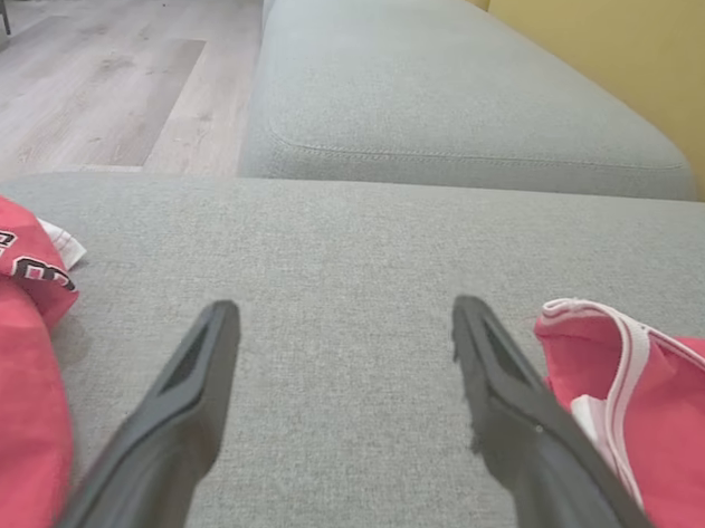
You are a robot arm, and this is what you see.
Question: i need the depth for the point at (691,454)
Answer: about 21.2 centimeters

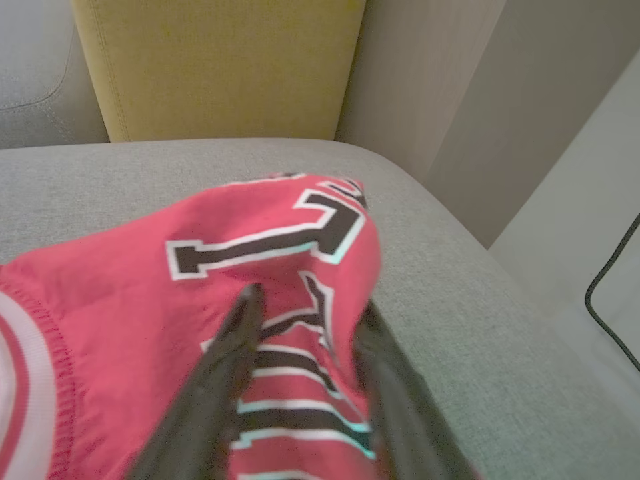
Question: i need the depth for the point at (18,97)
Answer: about 36.3 centimeters

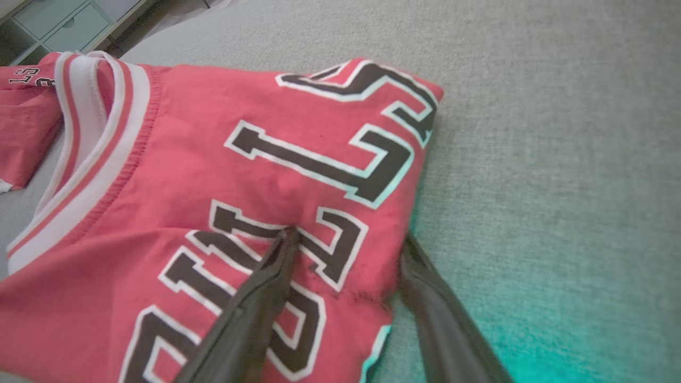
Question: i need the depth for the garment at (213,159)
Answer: about 10.1 centimeters

